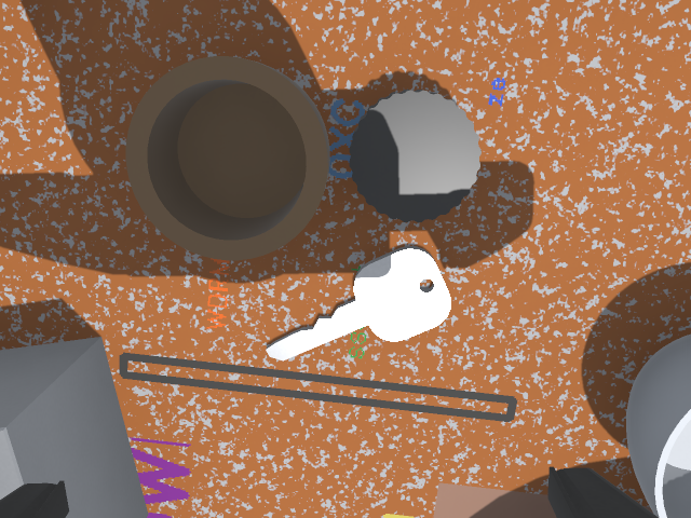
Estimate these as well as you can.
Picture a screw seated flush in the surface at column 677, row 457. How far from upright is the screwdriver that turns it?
0°
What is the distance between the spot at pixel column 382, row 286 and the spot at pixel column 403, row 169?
1.4 inches
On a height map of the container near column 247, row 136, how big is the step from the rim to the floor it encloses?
0.8 inches
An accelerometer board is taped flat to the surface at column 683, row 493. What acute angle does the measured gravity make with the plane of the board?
18°
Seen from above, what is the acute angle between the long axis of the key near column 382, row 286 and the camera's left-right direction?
25°
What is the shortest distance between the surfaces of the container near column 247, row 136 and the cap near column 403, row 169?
0.2 inches
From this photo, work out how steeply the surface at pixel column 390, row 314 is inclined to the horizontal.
0°
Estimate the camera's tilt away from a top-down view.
15°
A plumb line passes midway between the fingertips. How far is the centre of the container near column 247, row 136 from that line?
2.1 inches
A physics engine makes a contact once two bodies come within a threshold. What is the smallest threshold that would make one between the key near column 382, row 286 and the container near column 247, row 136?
0.9 inches
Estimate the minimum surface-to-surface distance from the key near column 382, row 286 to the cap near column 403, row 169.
0.4 inches
